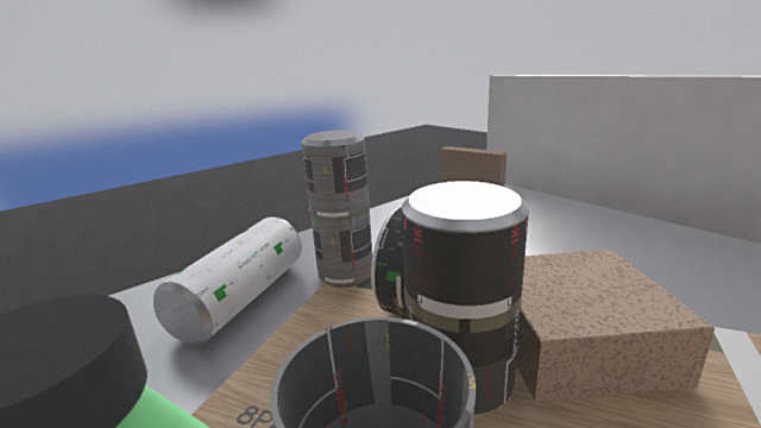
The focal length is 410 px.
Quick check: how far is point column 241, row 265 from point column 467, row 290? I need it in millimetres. 200 millimetres
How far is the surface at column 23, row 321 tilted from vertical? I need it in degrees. 90 deg
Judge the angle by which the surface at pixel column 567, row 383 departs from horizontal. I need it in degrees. 90 deg
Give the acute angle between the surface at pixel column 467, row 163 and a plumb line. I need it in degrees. 0 deg
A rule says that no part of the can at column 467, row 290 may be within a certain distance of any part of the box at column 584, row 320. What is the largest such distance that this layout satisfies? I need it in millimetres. 6 millimetres
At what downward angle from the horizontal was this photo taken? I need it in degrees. 21 deg
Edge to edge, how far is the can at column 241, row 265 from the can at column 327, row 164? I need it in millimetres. 20 millimetres
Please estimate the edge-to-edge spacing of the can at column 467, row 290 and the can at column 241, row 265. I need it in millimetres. 140 millimetres
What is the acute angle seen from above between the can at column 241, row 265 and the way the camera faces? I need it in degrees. 21 deg
